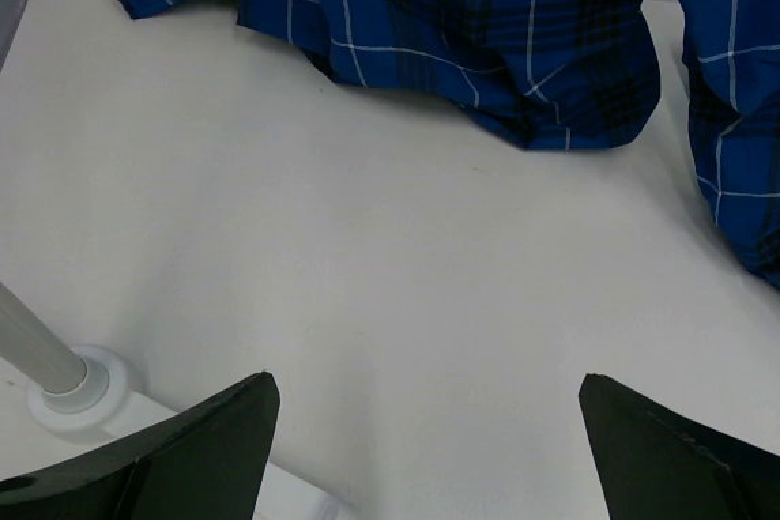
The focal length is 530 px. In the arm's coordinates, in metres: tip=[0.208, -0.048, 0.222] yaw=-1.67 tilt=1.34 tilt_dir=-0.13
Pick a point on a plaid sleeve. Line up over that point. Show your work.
Plaid sleeve: pixel (779, 59)
Spot straight below the gripper: (384, 502)
Error right in the image ≈ 0.232 m
Error up in the image ≈ 0.261 m
Image right, in the arm's axes = (cos(yaw), sin(yaw)) = (cos(-1.67), sin(-1.67)) = (-0.099, -0.995)
Image up, in the arm's axes = (-sin(yaw), cos(yaw)) = (0.995, -0.099)
Move = error right × image right + error up × image up = 0.232 × (-0.099, -0.995) + 0.261 × (0.995, -0.099) = (0.237, -0.257) m
New position = tip + move = (0.208, -0.048) + (0.237, -0.257) = (0.445, -0.305) m
Distance to move = √(0.237² + (-0.257)²) = 0.350 m
Lined up to begin with (within 0.02 m)? 0.350 ≥ 0.02, so no
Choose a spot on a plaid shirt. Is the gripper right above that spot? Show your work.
Plaid shirt: pixel (551, 68)
Spot straight below the gripper: (384, 502)
Error right in the image ≈ 0.115 m
Error up in the image ≈ 0.339 m
Image right, in the arm's axes = (cos(yaw), sin(yaw)) = (cos(-1.67), sin(-1.67)) = (-0.099, -0.995)
Image up, in the arm's axes = (-sin(yaw), cos(yaw)) = (0.995, -0.099)
Move = error right × image right + error up × image up = 0.115 × (-0.099, -0.995) + 0.339 × (0.995, -0.099) = (0.326, -0.148) m
New position = tip + move = (0.208, -0.048) + (0.326, -0.148) = (0.534, -0.196) m
Distance to move = √(0.326² + (-0.148)²) = 0.358 m
Lined up (within 0.02 m)? 0.358 ≥ 0.02, so no
